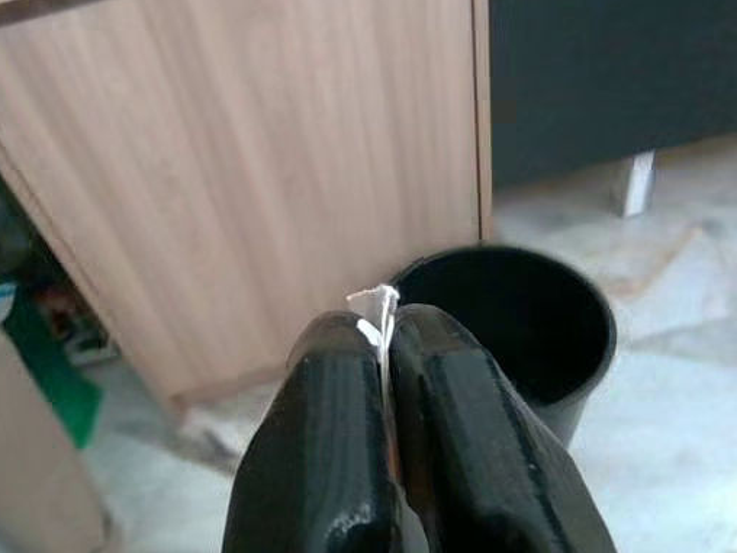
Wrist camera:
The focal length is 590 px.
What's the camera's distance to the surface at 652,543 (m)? 0.782 metres.
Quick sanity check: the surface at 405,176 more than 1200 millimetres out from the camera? No
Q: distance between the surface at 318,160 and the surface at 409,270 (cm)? About 20.1 centimetres, straight-line.
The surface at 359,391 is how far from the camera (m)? 0.067 metres.
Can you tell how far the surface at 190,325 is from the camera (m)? Close to 0.861 metres.
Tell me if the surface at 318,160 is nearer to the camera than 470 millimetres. No
